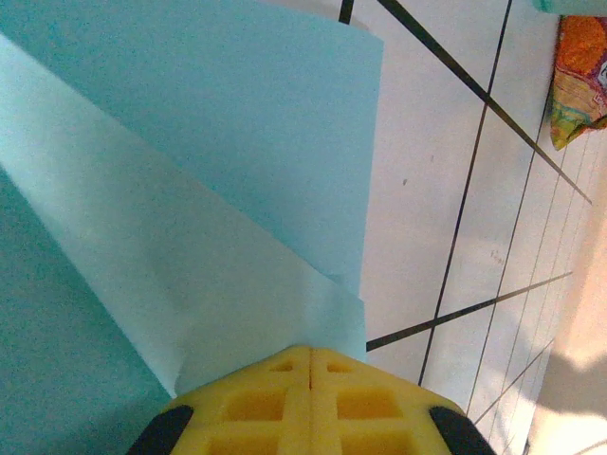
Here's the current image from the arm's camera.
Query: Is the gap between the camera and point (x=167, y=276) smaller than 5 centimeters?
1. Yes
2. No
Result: 2. No
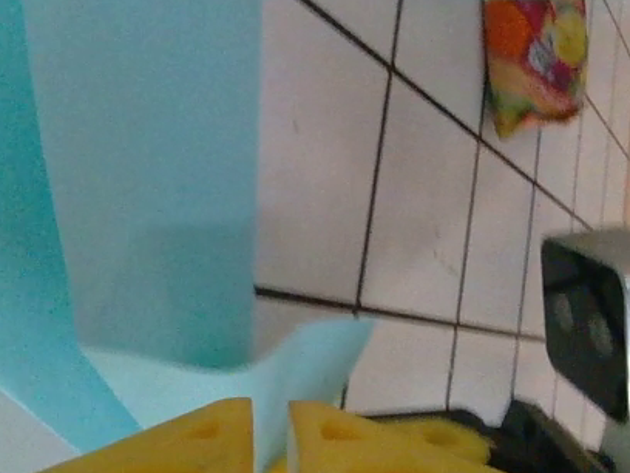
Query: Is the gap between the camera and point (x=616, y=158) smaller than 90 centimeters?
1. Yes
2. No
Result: 1. Yes
